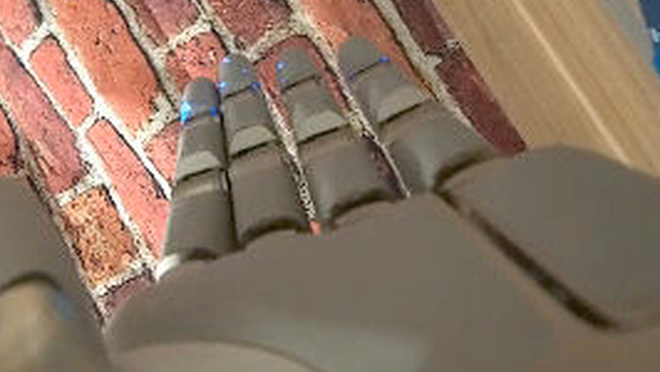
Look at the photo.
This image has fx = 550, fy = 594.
(1) point column 130, row 73 vs point column 641, row 110, which is further away
Solution: Point column 130, row 73, it's more distant.
(2) Could you work out the distance between point column 130, row 73 and point column 33, row 16?
Solution: Best guess: 4.6 inches.
(3) Where along the depth axis is point column 130, row 95, counting from the camera?
Solution: Roughly 19.4 inches.
(4) Find out if point column 557, row 31 is farther than 6.3 inches from the camera
Answer yes or no.
Solution: yes
(5) i need the depth for point column 509, row 135
Solution: Its depth is about 21.3 inches.
